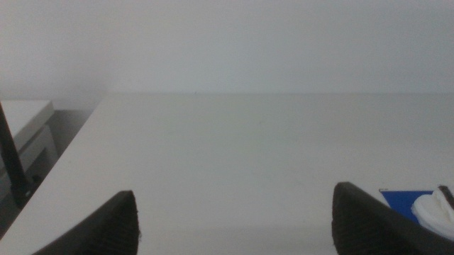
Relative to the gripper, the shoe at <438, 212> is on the right.
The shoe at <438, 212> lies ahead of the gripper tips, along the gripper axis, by 185 millimetres.
